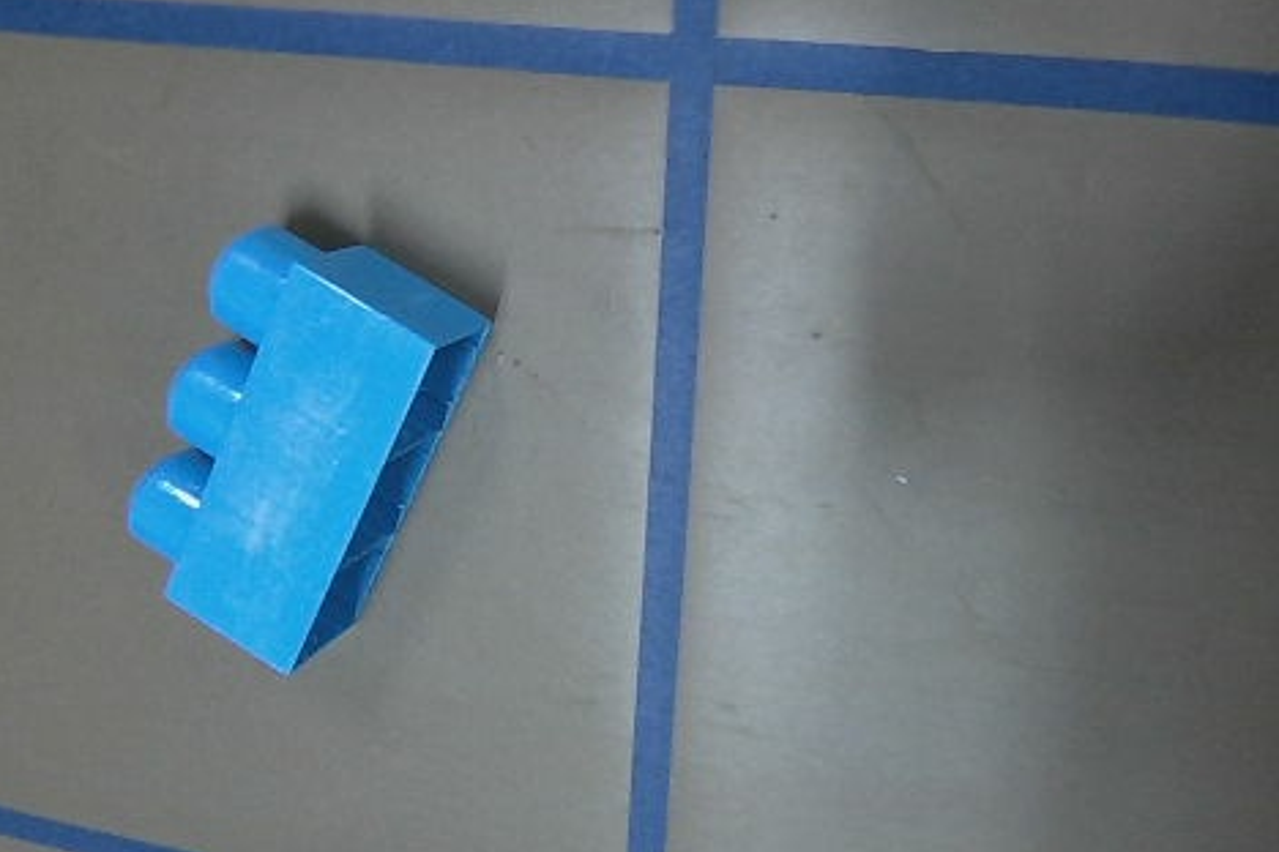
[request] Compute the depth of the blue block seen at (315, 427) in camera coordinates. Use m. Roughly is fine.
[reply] 0.28 metres
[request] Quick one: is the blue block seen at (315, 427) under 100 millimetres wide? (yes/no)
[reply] yes
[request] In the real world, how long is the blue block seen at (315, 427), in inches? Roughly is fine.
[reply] 4 inches
